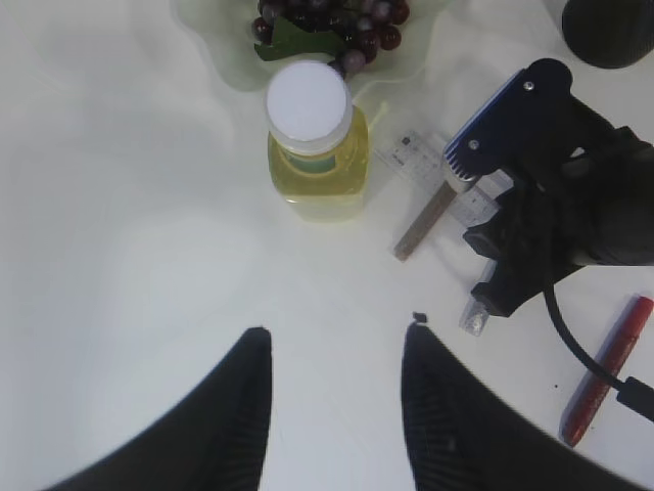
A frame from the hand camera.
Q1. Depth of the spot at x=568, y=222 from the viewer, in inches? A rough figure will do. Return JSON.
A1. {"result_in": 11}

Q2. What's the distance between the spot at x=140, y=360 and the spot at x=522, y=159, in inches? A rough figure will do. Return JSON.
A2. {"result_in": 13}

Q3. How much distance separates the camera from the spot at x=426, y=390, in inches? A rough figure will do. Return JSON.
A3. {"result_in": 4}

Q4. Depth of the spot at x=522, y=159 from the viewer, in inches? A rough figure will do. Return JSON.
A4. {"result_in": 11}

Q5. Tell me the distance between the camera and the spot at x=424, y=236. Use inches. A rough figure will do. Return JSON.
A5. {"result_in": 16}

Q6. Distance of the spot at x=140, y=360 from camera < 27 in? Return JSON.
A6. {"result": true}

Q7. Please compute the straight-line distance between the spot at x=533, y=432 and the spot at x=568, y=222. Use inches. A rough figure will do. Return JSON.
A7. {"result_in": 9}

